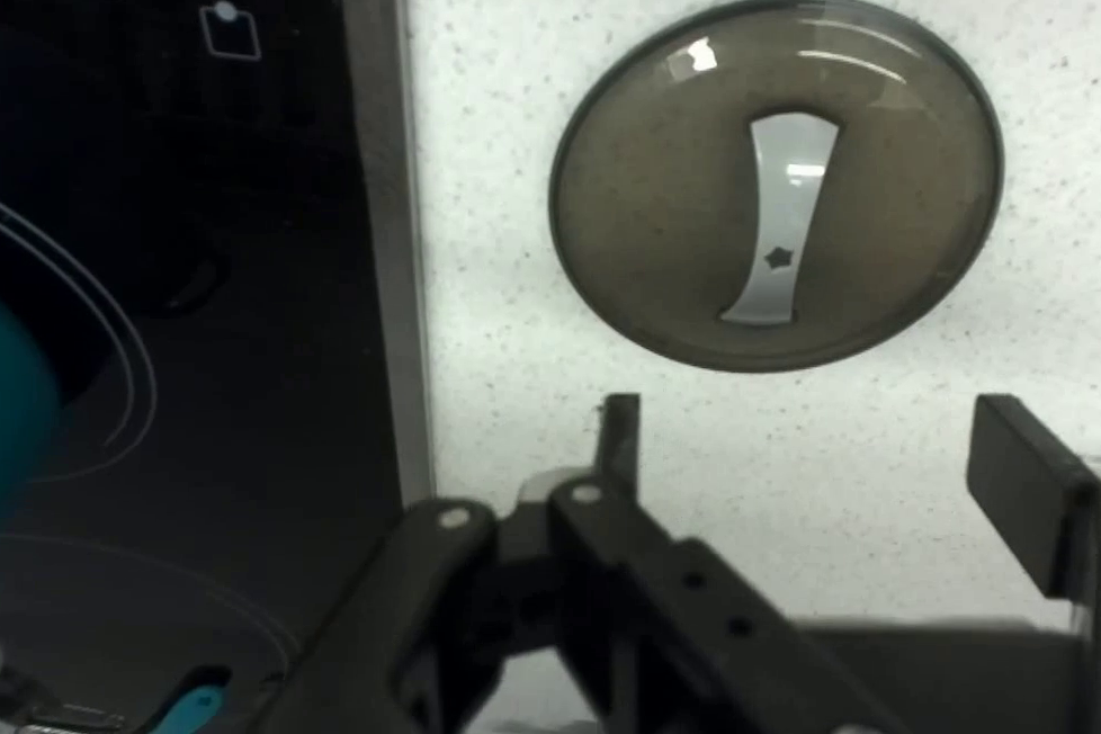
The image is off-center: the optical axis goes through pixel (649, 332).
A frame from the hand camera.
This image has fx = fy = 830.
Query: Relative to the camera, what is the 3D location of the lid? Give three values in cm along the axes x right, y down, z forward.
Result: (0.5, -2.8, 20.0)
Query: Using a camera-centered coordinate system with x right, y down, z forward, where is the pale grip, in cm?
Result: (3.2, -3.2, 18.8)
